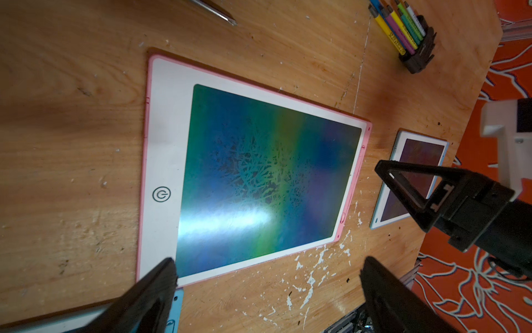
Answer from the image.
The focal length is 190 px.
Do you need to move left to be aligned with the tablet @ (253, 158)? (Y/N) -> Y
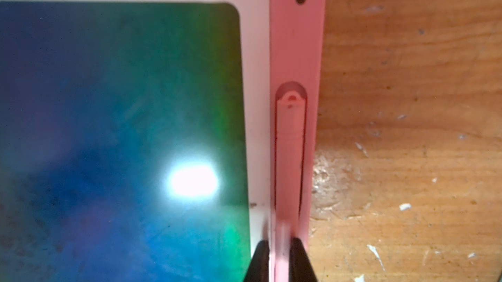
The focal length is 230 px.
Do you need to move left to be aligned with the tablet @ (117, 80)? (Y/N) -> Y
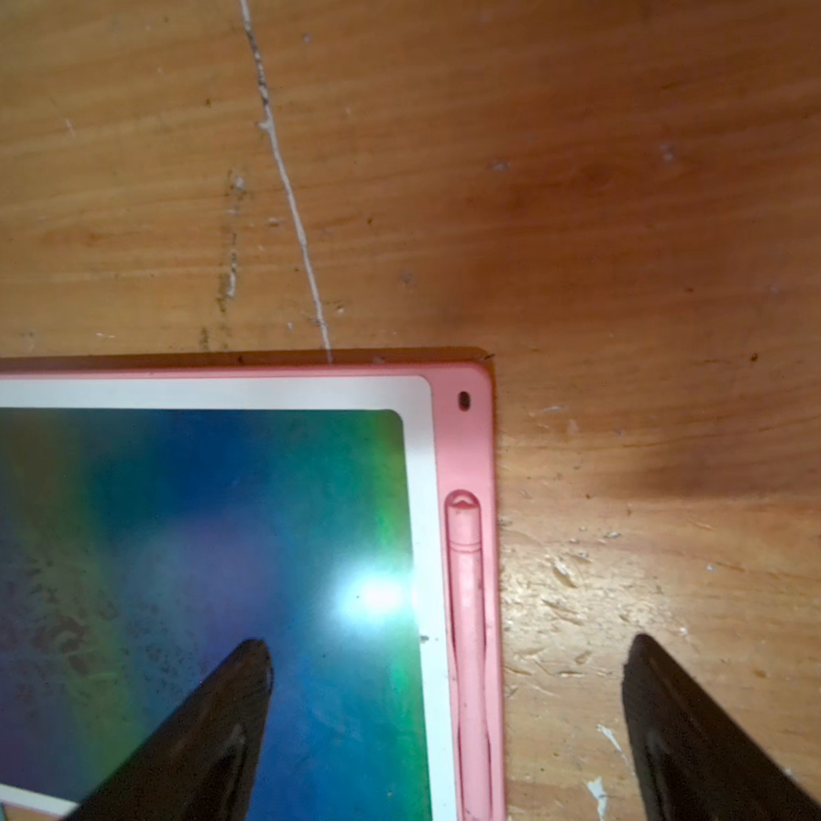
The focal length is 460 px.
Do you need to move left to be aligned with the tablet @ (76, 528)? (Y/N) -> Y
